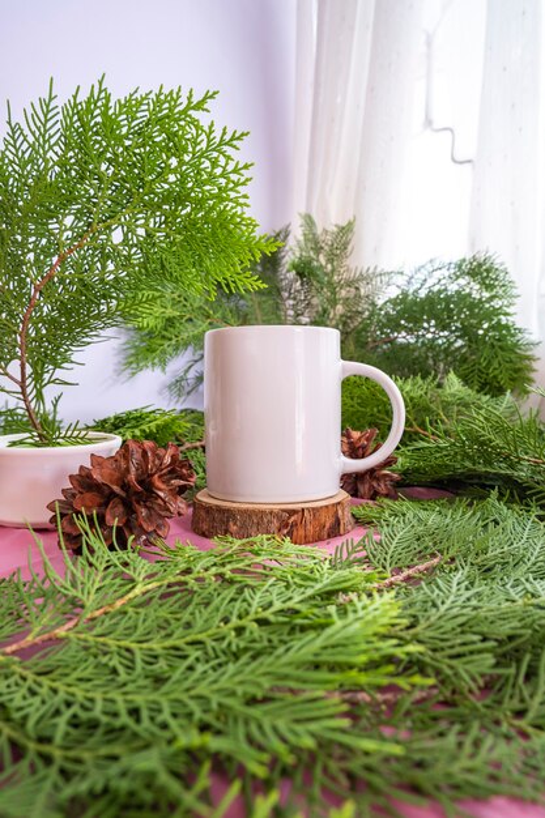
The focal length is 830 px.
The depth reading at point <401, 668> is 30.4 centimetres.
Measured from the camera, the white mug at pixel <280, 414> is 47.7 centimetres away.
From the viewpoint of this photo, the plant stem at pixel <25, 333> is 49.6 centimetres away.
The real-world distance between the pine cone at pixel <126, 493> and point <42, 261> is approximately 15.2 centimetres.
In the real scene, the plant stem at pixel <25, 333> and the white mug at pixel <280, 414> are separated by 16.0 centimetres, point to point.
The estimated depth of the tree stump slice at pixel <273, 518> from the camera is 46.3 centimetres.
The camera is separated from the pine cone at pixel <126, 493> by 44.2 centimetres.
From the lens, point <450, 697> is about 29.3 centimetres away.
